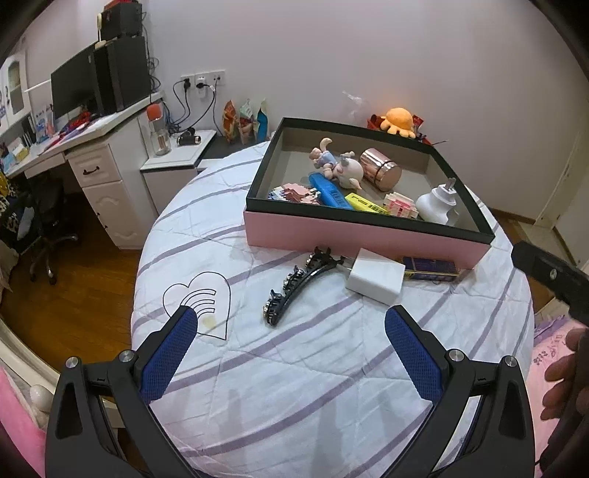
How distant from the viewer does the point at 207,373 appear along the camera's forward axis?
0.475 ft

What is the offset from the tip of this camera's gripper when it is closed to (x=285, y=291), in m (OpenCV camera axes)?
(-0.003, 0.008, 0.065)

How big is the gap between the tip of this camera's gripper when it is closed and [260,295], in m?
0.07

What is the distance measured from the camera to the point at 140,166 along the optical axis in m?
0.88

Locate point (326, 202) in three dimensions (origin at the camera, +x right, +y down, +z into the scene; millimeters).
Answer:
(45, -47, 265)

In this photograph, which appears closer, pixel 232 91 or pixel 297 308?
pixel 297 308

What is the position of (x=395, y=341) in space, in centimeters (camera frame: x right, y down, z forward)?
(5.1, 4.7, 9.2)

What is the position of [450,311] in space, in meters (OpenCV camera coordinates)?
(0.168, 0.072, 0.185)

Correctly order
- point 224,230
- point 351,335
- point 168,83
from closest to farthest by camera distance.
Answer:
1. point 351,335
2. point 224,230
3. point 168,83

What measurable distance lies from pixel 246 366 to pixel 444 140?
1589 millimetres

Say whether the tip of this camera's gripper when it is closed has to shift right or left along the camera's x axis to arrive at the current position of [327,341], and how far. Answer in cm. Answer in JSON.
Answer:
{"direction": "right", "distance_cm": 3.1}

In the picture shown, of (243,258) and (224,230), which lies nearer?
(243,258)

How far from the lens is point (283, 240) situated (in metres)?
0.22

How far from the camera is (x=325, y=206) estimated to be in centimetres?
19.2

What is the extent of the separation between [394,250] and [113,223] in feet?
4.10

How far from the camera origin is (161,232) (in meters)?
0.24

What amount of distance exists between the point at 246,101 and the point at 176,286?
44.91 inches

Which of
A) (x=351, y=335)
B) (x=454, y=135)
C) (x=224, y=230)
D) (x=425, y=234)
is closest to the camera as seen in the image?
(x=351, y=335)

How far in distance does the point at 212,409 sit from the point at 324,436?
8.4 cm

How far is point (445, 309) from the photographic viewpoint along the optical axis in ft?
0.62

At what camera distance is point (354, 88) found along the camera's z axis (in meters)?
0.94

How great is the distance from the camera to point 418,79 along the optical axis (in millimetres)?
848

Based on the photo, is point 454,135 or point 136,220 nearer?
point 136,220

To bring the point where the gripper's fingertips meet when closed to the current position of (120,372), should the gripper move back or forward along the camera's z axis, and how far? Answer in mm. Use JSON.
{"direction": "back", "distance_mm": 79}

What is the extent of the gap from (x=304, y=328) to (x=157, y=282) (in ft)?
0.48

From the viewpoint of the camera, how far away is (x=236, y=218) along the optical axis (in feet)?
0.84

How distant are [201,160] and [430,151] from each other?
0.94 metres
